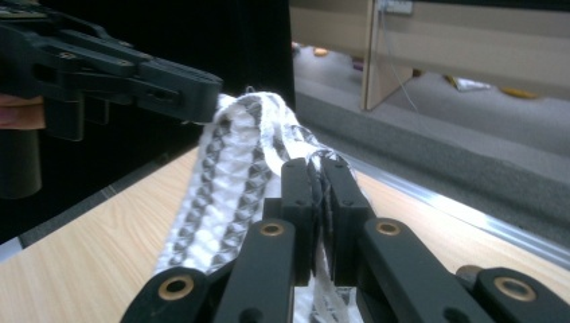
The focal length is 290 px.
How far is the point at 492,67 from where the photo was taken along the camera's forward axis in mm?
1258

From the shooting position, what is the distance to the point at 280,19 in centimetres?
127.3

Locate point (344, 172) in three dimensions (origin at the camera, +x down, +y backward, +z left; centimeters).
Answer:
(0.3, -9.5, -2.0)

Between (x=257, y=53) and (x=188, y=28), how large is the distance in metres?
0.349

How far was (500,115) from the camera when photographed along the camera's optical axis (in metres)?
1.628

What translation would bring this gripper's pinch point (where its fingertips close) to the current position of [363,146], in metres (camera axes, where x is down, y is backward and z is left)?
(-0.099, -1.487, -0.428)

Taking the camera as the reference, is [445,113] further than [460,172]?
Yes

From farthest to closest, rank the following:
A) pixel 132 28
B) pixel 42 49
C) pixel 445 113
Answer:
pixel 445 113
pixel 132 28
pixel 42 49

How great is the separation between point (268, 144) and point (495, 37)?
1.462 metres

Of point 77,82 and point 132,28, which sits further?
point 132,28

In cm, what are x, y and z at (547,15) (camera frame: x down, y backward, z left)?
(-53.0, -104.8, -95.1)

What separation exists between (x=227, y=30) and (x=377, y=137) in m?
0.950

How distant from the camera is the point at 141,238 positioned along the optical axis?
1.519ft

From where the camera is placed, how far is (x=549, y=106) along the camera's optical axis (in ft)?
5.376

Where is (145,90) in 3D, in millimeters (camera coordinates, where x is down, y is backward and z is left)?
(-36, -145, 69)

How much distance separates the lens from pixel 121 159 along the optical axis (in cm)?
134.6

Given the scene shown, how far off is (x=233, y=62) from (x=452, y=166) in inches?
46.21

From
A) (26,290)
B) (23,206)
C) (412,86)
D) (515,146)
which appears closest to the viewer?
(26,290)

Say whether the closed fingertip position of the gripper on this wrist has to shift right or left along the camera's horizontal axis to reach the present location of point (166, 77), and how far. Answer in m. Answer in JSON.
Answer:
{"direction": "left", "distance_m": 0.068}

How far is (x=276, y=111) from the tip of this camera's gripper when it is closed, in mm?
46

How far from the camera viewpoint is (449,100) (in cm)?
179.9

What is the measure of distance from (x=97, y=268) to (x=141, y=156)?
1079 millimetres

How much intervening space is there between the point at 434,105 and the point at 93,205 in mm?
1960

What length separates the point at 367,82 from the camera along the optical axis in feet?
5.547

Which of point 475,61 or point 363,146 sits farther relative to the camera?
point 363,146

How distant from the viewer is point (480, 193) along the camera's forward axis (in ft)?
4.074

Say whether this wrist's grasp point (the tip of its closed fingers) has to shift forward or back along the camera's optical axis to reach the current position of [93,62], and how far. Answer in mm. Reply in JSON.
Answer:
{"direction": "forward", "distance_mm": 18}
